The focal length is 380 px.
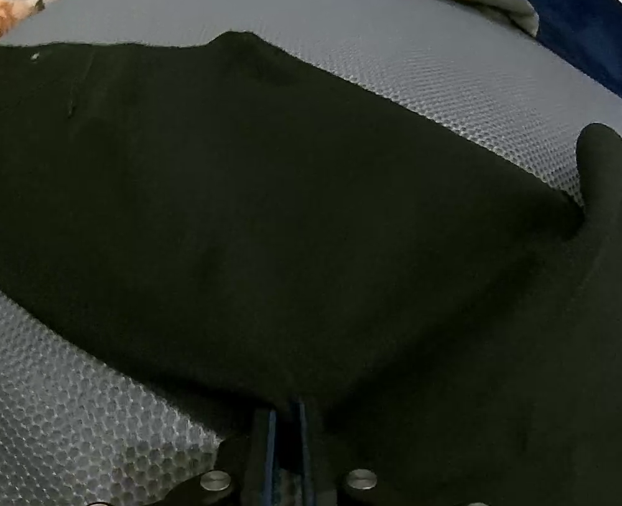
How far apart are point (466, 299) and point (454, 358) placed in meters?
0.027

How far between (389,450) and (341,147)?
0.142 metres

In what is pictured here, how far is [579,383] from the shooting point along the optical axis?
0.427 ft

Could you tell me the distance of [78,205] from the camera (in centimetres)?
16.4

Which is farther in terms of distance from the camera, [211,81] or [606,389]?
[211,81]

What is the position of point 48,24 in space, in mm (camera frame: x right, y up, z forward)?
(-348, 335, 368)

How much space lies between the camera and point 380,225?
0.167 m

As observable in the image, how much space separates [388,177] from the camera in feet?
0.599

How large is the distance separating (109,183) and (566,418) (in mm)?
235

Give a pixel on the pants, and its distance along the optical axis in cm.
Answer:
[257,196], 17.1 cm

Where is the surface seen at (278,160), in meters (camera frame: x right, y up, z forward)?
(-0.015, 0.045, 0.183)

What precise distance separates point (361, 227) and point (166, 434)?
116 mm

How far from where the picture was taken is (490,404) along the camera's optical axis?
0.125m

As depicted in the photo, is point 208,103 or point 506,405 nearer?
point 506,405

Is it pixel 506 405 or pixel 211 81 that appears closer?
pixel 506 405

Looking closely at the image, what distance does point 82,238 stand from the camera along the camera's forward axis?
15.6 cm

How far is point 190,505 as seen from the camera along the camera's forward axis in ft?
0.207

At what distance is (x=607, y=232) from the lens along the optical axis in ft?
0.537
